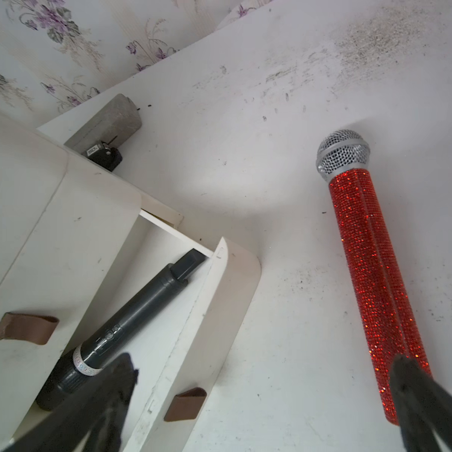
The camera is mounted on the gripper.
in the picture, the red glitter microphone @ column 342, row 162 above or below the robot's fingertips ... above
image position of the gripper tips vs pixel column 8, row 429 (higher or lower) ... higher
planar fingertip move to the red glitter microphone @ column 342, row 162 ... 7.6 cm to the right, 3.1 cm up
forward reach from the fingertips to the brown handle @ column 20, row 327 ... 8.8 cm
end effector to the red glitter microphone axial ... 17.2 cm
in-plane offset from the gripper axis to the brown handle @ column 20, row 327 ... 19.8 cm to the left, 7.6 cm down
